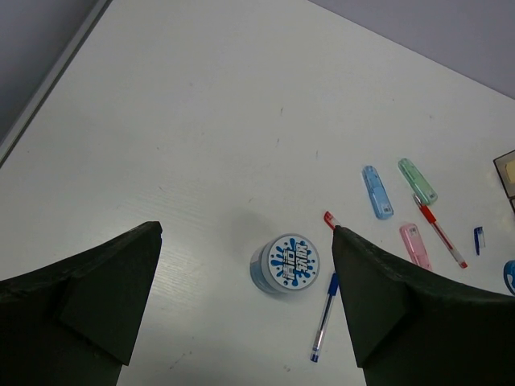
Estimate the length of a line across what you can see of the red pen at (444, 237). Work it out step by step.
True size ≈ 13.5 cm
Edges: (414, 194), (465, 267)
Size in pixels = √((465 − 414)² + (267 − 194)²) = 89 px
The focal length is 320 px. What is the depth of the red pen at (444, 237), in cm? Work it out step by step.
Distance = focal length × true size / size in pixels = 320 × 13.5 / 89 = 48.5 cm
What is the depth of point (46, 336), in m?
0.071
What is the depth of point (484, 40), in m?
0.576
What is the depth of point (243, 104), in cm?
47.4
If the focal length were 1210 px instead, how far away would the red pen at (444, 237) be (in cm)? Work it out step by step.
Distance = focal length × true size / size in pixels = 1210 × 13.5 / 89 = 183.5 cm
